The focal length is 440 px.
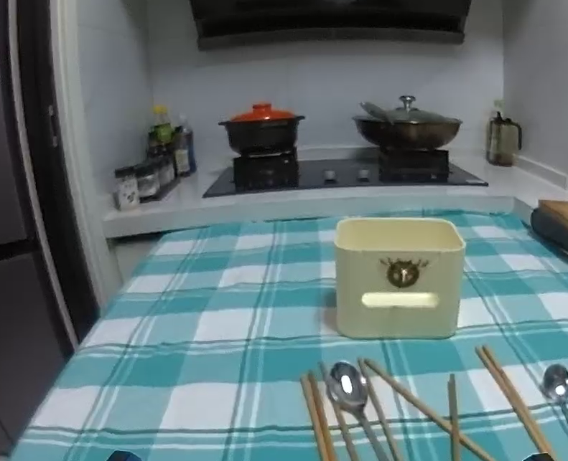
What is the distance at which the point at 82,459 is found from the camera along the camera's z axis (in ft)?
1.23

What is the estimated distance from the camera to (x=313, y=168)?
4.411 feet

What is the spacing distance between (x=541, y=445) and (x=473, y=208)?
76.8cm

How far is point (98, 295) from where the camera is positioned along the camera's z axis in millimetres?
1044

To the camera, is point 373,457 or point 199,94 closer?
point 373,457

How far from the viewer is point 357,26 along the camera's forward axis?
134.0 cm

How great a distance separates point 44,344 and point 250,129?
0.83m

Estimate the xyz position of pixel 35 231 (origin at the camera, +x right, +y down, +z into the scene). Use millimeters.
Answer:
(-629, -28, 1006)

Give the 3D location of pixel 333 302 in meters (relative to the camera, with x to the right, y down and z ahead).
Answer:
(0.073, 0.107, 0.649)

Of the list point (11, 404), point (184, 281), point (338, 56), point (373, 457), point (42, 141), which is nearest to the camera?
point (373, 457)

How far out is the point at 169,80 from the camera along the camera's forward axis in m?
1.50

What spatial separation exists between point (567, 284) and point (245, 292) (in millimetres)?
558

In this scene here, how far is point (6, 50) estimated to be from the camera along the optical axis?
2.836ft

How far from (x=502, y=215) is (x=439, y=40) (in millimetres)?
755

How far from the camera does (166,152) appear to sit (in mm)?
1433

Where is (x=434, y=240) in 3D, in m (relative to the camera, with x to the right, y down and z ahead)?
(0.211, 0.010, 0.606)

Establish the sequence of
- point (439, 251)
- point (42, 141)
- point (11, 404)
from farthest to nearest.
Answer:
point (11, 404) > point (42, 141) > point (439, 251)

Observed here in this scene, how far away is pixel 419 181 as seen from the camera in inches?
44.78

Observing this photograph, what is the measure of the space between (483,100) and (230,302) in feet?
4.22

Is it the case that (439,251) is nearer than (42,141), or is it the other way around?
(439,251)

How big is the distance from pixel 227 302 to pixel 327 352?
0.696 feet

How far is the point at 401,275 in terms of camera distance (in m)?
0.51
